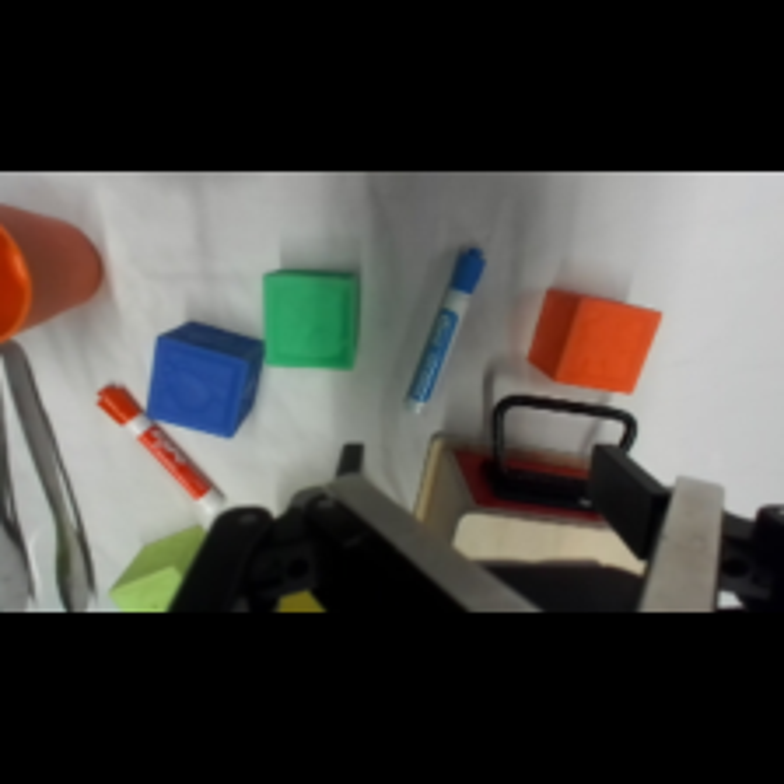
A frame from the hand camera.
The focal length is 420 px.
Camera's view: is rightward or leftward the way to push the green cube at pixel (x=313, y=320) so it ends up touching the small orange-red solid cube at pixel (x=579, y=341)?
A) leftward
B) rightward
B
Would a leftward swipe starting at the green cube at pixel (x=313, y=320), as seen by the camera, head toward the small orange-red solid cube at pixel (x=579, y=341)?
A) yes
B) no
B
